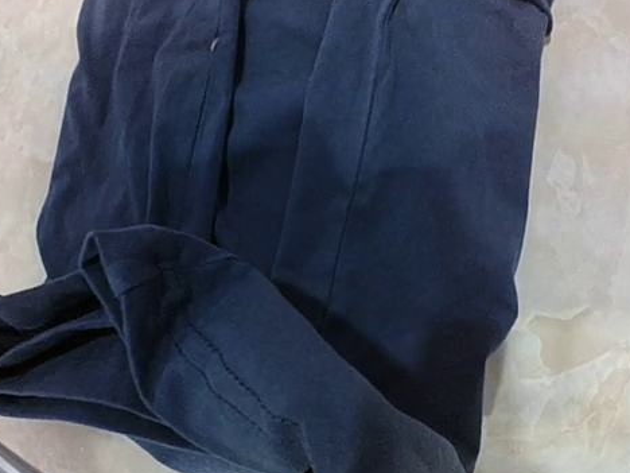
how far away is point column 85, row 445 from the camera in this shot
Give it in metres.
about 0.248 metres
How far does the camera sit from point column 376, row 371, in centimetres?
about 19.5 centimetres
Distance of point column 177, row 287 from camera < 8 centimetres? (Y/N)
N
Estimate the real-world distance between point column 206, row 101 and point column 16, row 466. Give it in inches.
about 11.8 inches
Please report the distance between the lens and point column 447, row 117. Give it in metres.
about 0.187 metres
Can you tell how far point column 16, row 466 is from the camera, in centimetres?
about 26.6 centimetres
